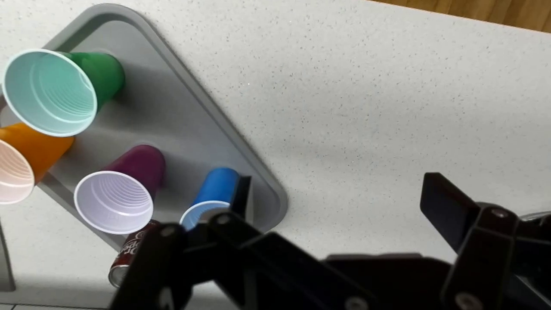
Of the blue cup at (215, 188) and the spot at (331, 223), the one nearer the lens is the blue cup at (215, 188).
The distance between the camera and the spot at (434, 114) comes out to 48.6 centimetres.
The distance between the lens and the orange cup at (35, 155) is 37.4 centimetres.
The spot at (82, 122) lies at roughly 36.0 centimetres from the camera.
